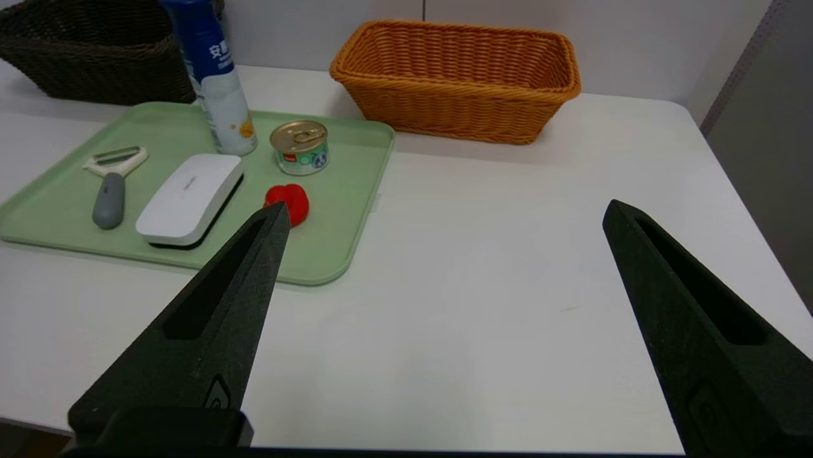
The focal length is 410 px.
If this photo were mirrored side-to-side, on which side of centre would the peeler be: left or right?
Right
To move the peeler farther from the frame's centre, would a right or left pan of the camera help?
Right
